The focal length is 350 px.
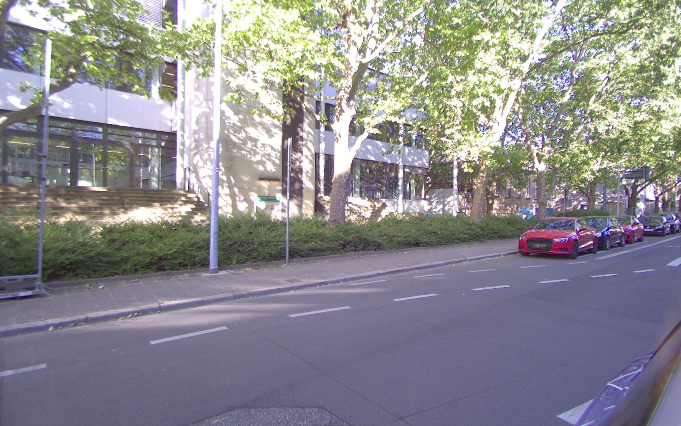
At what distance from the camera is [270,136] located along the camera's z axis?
18.1m

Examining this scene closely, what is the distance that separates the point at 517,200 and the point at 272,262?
174ft

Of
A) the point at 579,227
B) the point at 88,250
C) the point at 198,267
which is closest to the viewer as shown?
the point at 88,250

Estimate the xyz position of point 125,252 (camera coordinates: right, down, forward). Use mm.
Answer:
(-4383, 876, 7340)

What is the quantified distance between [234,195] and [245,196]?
59cm

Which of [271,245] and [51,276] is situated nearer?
[51,276]

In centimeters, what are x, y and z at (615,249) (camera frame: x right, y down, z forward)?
(1162, 162, 1463)

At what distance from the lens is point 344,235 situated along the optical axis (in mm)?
10769

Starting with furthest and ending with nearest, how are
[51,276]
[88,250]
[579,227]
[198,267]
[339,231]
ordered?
1. [579,227]
2. [339,231]
3. [198,267]
4. [88,250]
5. [51,276]

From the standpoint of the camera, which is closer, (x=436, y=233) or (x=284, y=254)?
(x=284, y=254)

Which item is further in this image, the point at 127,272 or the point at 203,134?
the point at 203,134

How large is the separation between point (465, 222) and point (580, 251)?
15.0ft

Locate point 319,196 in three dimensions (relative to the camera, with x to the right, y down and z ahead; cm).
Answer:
(-97, -74, 2110)

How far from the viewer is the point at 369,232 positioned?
12.1 metres

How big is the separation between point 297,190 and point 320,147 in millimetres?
3673

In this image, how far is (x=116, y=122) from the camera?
1789cm

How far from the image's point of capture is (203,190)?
1657cm

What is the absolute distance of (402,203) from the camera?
2628 centimetres

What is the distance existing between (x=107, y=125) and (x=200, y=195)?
6405 millimetres

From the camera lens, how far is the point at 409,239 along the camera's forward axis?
12.8m

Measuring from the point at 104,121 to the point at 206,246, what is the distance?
13.4 m

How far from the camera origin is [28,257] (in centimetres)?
628

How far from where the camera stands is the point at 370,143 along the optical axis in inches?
1161
